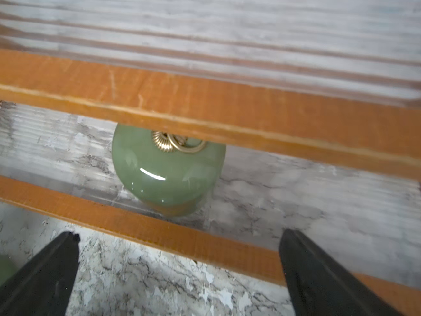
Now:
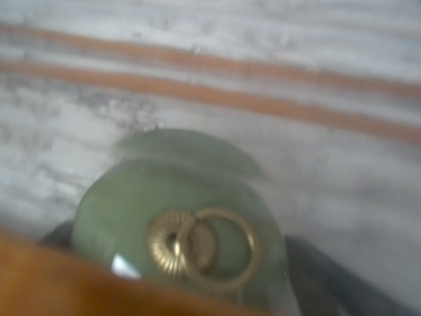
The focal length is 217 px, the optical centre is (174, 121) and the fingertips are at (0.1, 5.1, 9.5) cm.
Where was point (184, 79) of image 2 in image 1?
[183, 64]
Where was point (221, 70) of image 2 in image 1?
[210, 60]
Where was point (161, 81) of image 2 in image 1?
[165, 68]
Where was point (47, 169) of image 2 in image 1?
[84, 130]
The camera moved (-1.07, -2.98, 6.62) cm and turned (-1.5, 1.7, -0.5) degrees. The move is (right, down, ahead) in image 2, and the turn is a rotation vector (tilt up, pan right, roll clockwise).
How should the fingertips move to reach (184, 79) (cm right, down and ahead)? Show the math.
Match in image 1: (183, 64)
Lens distortion: small, but non-square pixels can throw off triangulation
Estimated depth ≈ 20.3 cm
Right of the camera ≈ 1.0 cm
Down from the camera ≈ -3.7 cm
From the fingertips = (right, down, depth) - fingertips = (1.0, -3.7, 20.3) - (0.1, 5.1, 9.5) = (0.9, -8.8, 10.8) cm
Between the fingers? no
